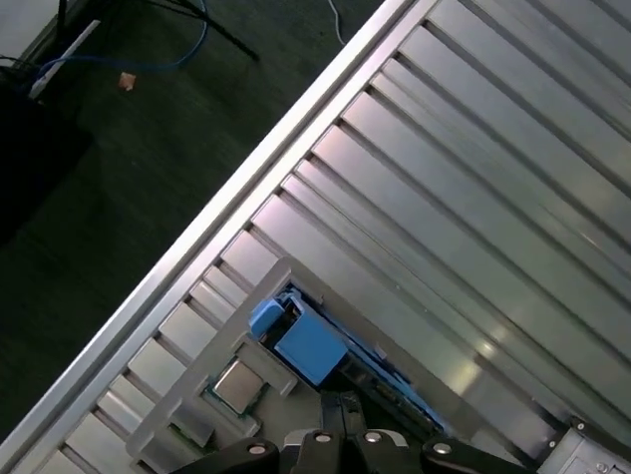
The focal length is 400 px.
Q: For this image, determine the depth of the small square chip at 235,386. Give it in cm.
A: It's about 30.9 centimeters away.
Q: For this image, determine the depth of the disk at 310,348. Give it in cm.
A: It's about 17.3 centimeters away.
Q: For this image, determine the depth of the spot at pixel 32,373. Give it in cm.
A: It's about 109.9 centimeters away.
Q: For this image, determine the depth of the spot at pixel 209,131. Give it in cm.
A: It's about 115.7 centimeters away.
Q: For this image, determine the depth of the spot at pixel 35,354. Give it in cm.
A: It's about 110.3 centimeters away.
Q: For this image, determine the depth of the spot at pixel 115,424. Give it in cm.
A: It's about 32.2 centimeters away.
